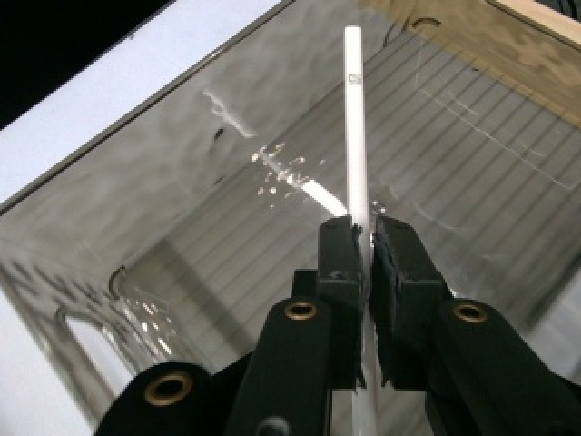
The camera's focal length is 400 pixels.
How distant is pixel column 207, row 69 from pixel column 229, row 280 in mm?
approx. 102 mm
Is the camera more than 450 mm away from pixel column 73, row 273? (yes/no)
no
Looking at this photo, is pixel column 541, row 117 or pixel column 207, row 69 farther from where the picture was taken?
pixel column 541, row 117
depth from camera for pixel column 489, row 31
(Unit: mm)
approx. 227 mm
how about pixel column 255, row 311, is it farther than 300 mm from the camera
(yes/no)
no
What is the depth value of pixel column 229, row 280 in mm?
approx. 206 mm
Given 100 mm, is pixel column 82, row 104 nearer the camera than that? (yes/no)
no
